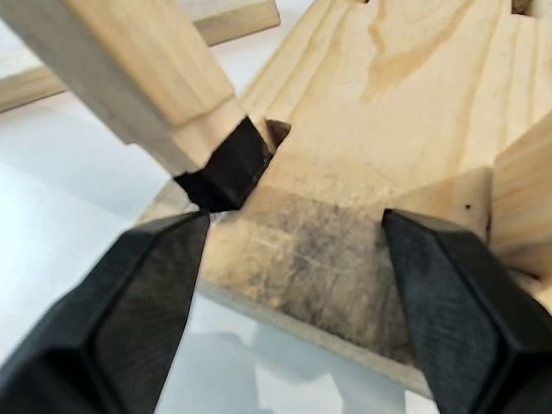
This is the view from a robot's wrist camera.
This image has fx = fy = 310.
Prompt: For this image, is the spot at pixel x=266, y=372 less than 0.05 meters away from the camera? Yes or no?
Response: no

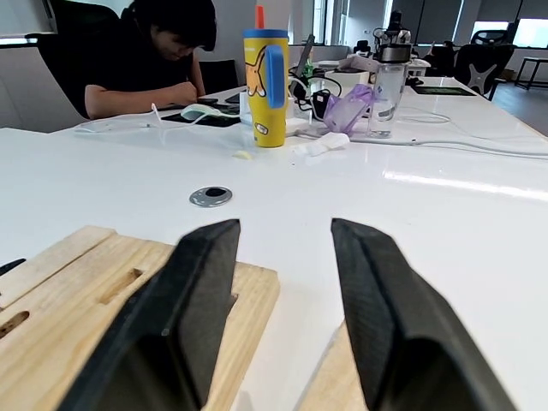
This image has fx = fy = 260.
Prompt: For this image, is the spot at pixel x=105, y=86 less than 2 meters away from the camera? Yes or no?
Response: yes

